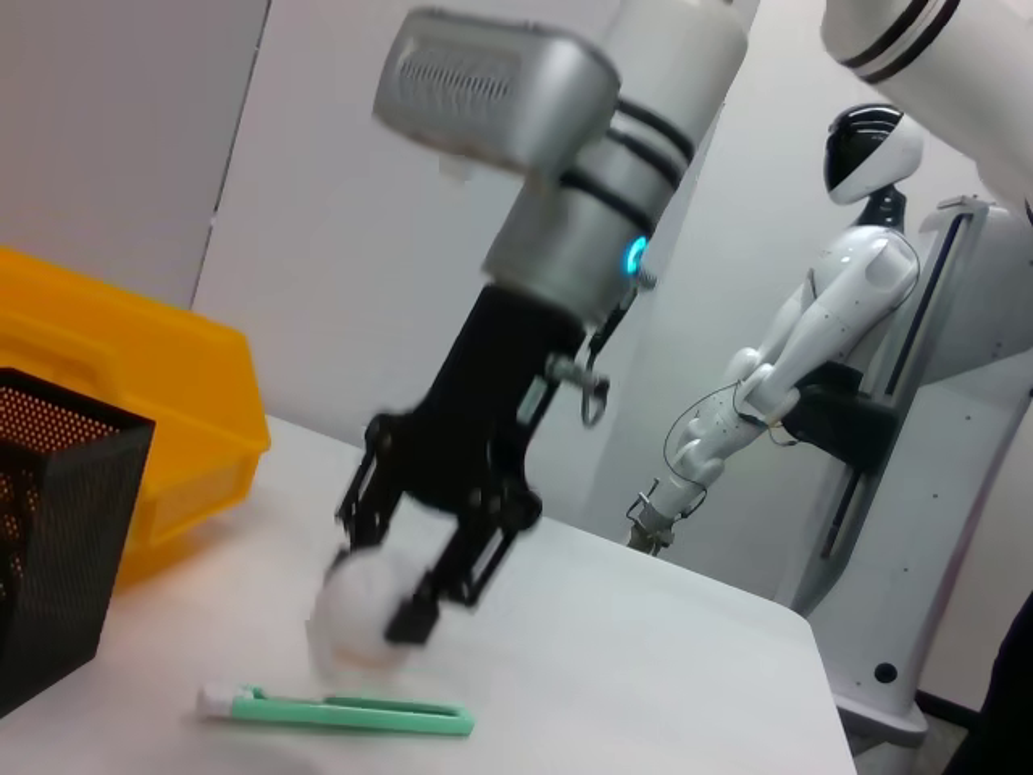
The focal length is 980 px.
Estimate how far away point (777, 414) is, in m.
1.934
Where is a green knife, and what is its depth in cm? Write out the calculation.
Position in the image: (347, 711)
Endpoints: (197, 699), (474, 726)
Apparent size = √((474 − 197)² + (726 − 699)²) = 278 px
Actual size ≈ 12.6 cm
Depth = focal length × actual size / apparent size = 980 × 12.6 / 278 = 44.4 cm
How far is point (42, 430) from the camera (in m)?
0.417
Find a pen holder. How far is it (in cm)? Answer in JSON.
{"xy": [57, 517], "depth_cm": 36.0}
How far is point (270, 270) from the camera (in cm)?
89.9
